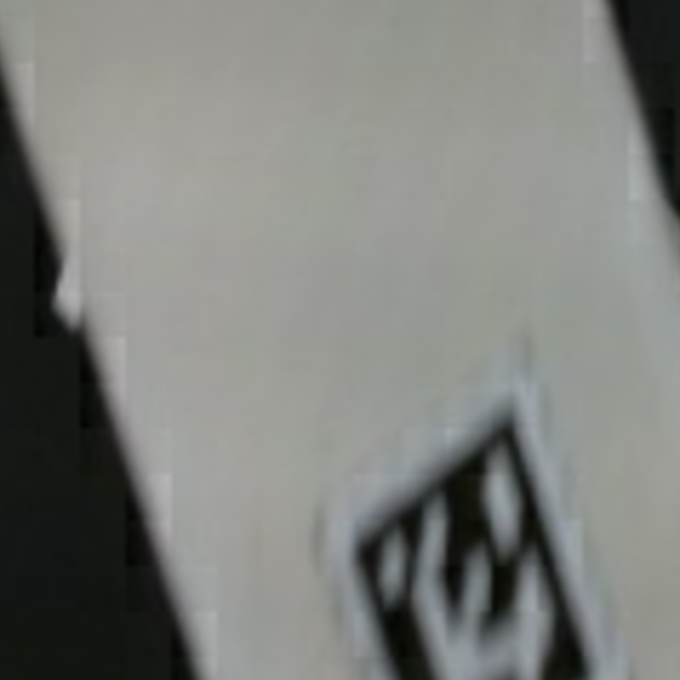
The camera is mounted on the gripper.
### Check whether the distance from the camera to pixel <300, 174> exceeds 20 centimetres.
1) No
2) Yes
1)

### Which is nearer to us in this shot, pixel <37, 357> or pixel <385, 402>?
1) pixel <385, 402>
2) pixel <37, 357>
1)

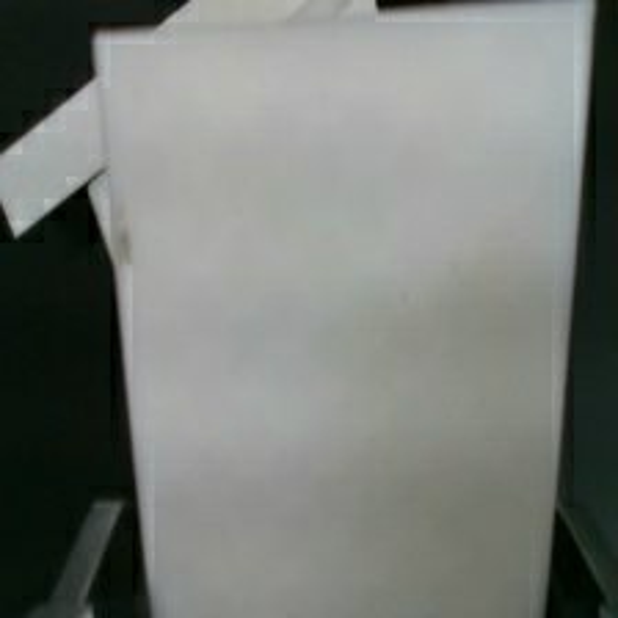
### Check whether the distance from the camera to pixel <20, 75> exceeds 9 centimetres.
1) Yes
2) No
1)

